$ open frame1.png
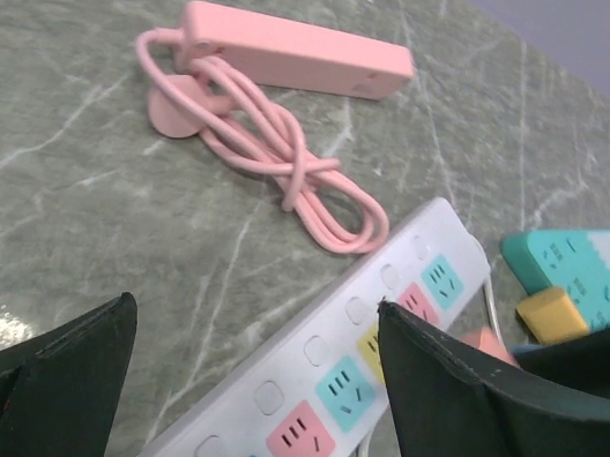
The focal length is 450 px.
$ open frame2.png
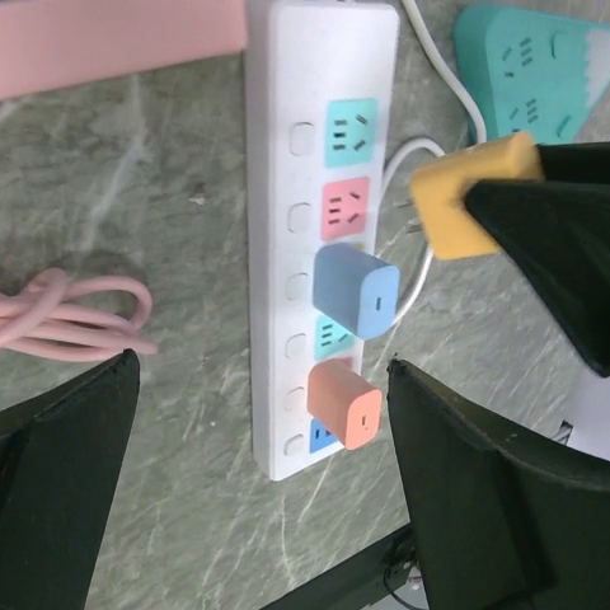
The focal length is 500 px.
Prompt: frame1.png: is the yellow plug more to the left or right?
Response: right

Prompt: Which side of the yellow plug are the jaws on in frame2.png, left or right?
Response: left

